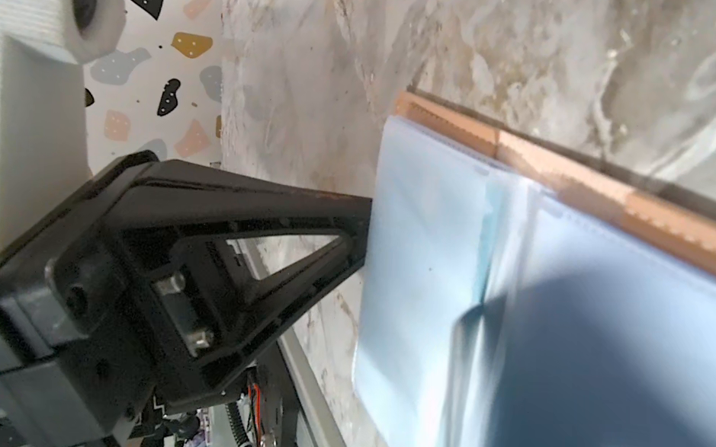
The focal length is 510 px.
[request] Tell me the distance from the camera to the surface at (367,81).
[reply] The surface at (367,81) lies at roughly 8.0 inches from the camera.
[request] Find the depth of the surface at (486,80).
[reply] In camera coordinates, the surface at (486,80) has a depth of 5.1 inches.
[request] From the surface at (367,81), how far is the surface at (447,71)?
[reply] Going straight from the surface at (367,81) to the surface at (447,71) covers 2.4 inches.
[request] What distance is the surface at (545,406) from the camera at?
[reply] Judging by eye, the surface at (545,406) is 4.0 inches from the camera.
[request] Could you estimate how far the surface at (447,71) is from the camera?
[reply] The surface at (447,71) has a depth from the camera of 5.8 inches.
